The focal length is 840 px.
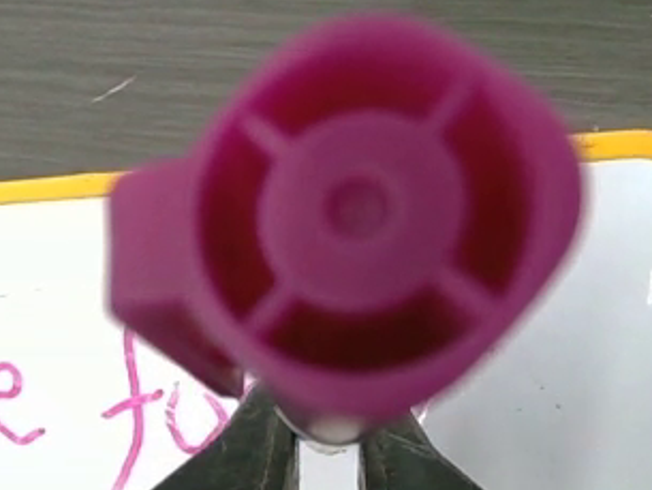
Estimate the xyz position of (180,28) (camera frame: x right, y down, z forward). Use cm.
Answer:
(-7.3, -10.8, 42.7)

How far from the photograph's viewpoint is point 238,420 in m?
0.12

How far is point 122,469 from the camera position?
0.714 feet

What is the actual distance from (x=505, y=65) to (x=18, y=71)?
10.19 inches

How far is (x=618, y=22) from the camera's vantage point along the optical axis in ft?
1.14

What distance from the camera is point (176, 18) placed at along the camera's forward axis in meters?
0.43

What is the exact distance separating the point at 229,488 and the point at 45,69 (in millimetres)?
399

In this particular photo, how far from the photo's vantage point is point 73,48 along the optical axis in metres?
0.45

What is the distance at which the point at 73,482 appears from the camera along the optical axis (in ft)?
0.73

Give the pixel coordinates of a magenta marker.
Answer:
(353,240)

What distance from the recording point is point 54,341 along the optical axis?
220 mm

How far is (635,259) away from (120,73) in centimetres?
31.5

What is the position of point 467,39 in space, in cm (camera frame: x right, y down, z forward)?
(6.1, -8.9, 36.7)

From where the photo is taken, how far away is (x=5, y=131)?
43.6 centimetres
